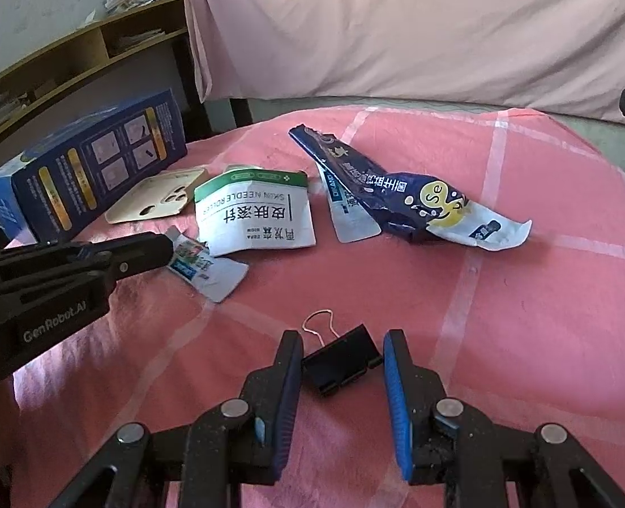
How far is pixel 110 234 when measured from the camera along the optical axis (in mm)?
221

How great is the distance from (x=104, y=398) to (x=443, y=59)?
3.546ft

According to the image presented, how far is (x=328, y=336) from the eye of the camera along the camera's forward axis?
0.436 feet

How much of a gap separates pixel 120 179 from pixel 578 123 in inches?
45.14

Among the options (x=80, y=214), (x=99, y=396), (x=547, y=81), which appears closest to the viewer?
(x=99, y=396)

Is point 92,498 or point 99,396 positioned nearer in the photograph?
point 92,498

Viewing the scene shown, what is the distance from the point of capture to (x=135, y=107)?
0.267m

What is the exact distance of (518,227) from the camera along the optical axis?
139mm

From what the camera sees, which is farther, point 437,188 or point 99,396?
point 437,188

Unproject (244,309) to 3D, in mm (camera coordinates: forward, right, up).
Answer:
(151, -30, -24)

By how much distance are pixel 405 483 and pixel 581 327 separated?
0.092 m

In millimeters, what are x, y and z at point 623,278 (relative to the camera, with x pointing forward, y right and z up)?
(114, 145, -12)

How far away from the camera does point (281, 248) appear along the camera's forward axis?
0.177 metres

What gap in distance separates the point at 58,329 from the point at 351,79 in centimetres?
114.4

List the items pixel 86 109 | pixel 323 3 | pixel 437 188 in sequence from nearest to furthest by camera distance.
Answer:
pixel 437 188 < pixel 323 3 < pixel 86 109

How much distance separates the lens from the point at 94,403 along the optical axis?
125 mm

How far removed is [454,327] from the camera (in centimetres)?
12.4

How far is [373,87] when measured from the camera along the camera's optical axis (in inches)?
40.81

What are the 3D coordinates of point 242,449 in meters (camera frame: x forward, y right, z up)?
(0.067, -0.016, -0.043)

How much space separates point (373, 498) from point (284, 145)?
234 millimetres

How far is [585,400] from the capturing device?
3.35 inches

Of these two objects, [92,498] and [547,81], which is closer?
[92,498]

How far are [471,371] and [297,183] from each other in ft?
0.435
